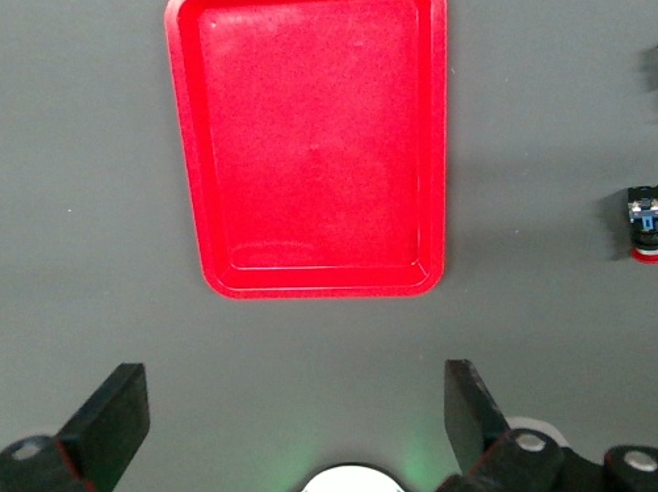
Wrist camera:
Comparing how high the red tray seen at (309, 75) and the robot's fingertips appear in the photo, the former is higher.
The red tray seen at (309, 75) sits 39.8 cm from the gripper's fingertips.
